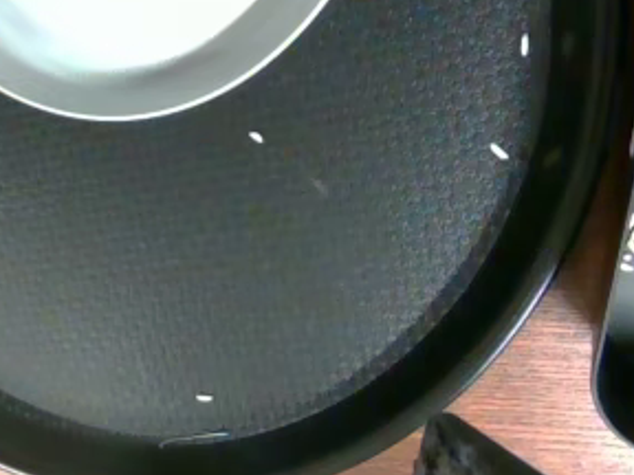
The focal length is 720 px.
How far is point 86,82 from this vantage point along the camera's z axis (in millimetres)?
250

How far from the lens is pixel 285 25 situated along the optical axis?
23.4cm

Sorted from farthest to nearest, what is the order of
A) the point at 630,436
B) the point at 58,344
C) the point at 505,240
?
the point at 58,344, the point at 505,240, the point at 630,436

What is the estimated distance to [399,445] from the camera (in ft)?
0.96

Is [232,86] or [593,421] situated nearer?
[232,86]

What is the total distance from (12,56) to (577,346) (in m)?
0.22

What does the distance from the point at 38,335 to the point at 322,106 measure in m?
0.16

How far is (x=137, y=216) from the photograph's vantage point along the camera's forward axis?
273mm

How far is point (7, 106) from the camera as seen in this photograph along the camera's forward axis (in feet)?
0.87

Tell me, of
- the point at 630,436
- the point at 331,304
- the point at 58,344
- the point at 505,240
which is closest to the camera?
the point at 630,436

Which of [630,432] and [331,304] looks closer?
[630,432]

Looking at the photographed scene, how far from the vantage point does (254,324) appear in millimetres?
281

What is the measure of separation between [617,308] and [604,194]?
3.9cm

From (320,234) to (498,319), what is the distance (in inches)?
2.54

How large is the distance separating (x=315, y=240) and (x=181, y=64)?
7.9 cm

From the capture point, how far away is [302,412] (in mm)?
291

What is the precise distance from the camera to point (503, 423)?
28.2cm

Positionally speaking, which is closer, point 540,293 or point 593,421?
point 540,293

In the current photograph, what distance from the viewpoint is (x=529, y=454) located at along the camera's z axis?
285 mm

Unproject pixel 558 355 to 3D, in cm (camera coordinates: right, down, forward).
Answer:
(8.0, 4.0, 26.9)

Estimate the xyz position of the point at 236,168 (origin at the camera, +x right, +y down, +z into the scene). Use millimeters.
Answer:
(-30, -25, 259)

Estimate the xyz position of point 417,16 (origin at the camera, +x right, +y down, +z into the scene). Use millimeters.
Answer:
(31, -70, 230)

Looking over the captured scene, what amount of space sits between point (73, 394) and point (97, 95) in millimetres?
140
